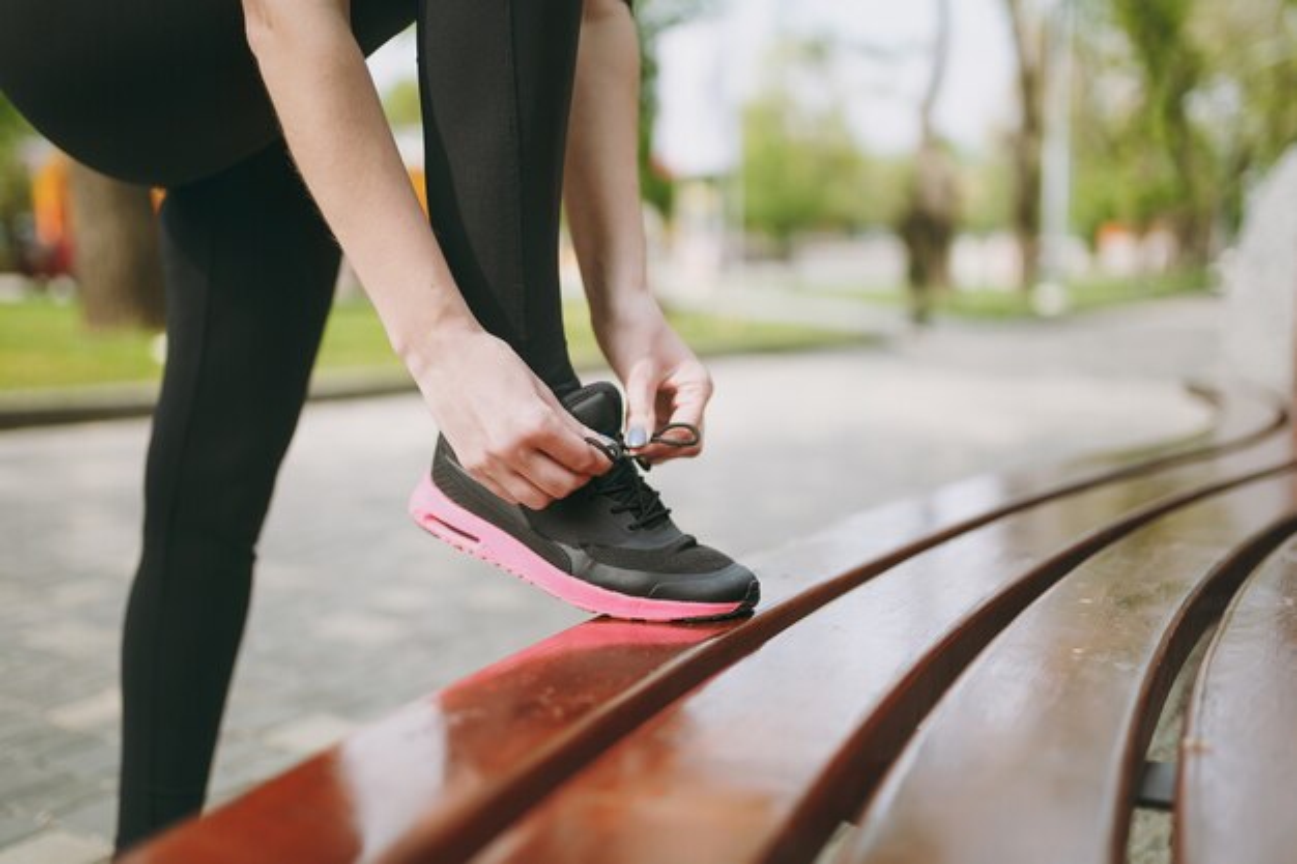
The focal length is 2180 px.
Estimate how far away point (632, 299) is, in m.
1.73
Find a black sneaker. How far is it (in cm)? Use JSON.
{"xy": [587, 535], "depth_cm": 154.5}
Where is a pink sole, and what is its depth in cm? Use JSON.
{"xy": [537, 566], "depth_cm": 156.1}
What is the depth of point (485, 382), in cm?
144.7
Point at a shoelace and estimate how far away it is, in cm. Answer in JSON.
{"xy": [632, 479], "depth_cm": 156.1}
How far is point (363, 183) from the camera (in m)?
1.46
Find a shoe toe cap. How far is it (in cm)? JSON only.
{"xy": [711, 587], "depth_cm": 149.5}
